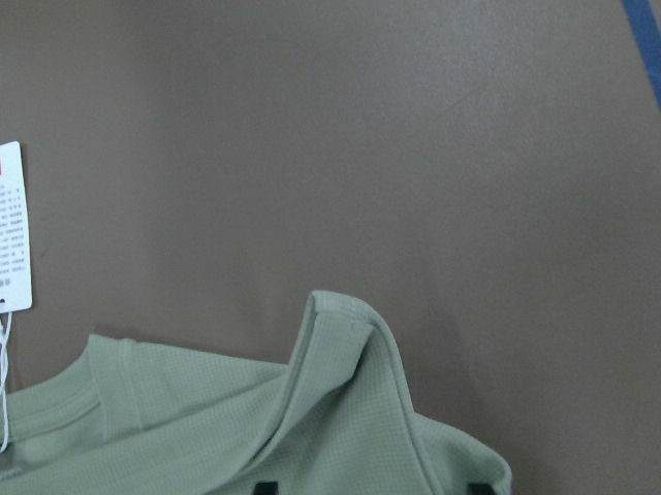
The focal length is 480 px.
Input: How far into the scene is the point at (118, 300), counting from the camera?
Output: Estimated at 259 mm.
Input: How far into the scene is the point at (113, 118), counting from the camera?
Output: Estimated at 271 mm.
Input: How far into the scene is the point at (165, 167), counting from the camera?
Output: Estimated at 260 mm.
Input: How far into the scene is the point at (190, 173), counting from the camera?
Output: Estimated at 256 mm.
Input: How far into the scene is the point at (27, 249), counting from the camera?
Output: Estimated at 275 mm.
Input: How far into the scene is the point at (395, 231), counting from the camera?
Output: Estimated at 228 mm.
